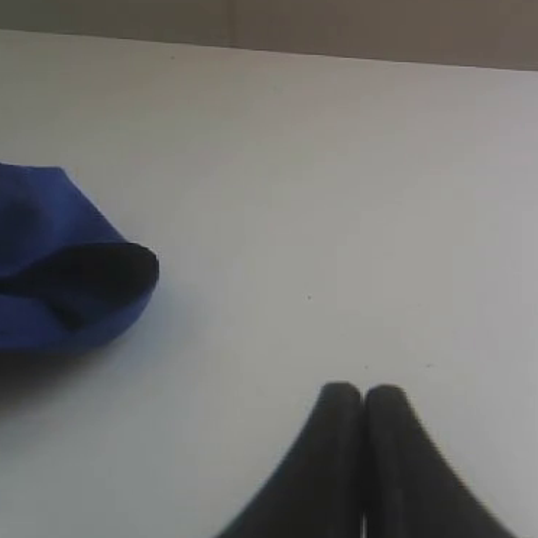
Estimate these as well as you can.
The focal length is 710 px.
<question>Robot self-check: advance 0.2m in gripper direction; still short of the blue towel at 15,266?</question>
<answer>Yes.</answer>
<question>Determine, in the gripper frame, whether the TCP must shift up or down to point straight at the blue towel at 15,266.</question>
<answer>Down.</answer>
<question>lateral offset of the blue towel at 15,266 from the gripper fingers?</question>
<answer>Left: 18.1cm.</answer>
